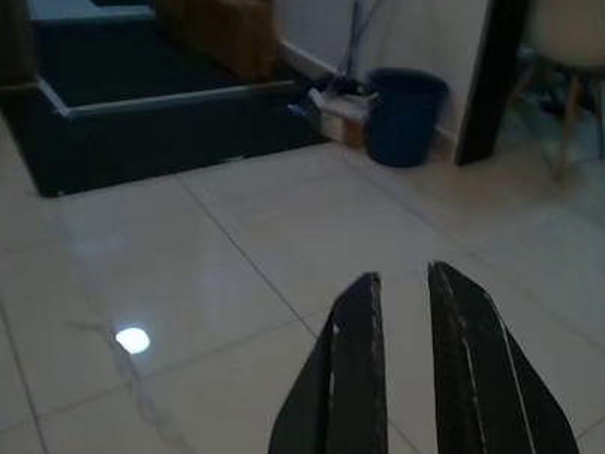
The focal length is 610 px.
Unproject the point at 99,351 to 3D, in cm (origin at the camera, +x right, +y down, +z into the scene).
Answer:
(-39.1, 24.1, 123.5)

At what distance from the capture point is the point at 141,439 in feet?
3.521

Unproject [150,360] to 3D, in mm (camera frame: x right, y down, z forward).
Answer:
(-290, 257, 1219)

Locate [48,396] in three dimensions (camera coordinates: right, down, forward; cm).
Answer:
(-45.0, 30.1, 114.3)

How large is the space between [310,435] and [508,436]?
0.077ft

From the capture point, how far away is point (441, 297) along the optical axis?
0.094m

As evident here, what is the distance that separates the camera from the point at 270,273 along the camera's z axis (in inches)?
57.39

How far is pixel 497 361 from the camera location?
8.1cm

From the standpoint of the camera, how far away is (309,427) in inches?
2.85

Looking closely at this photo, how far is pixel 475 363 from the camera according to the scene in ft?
0.262

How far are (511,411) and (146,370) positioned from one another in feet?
3.916

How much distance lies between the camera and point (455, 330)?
0.085m

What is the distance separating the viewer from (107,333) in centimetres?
127.4

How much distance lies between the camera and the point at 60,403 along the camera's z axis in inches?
44.55
